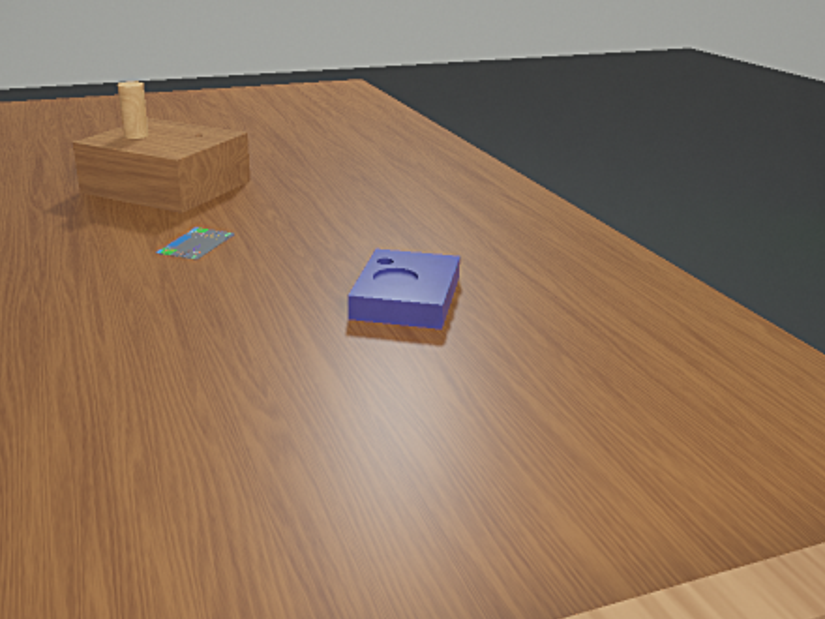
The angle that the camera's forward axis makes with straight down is 64 degrees.
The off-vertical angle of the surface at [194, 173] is 0 degrees.
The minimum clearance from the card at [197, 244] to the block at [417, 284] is 19.5 cm.
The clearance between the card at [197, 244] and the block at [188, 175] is 6.1 cm.
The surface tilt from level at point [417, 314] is 90 degrees.
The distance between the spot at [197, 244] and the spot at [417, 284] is 29.6 cm.
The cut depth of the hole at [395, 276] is 0.4 cm.
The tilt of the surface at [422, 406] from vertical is 90 degrees.
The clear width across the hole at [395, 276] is 4.6 cm.
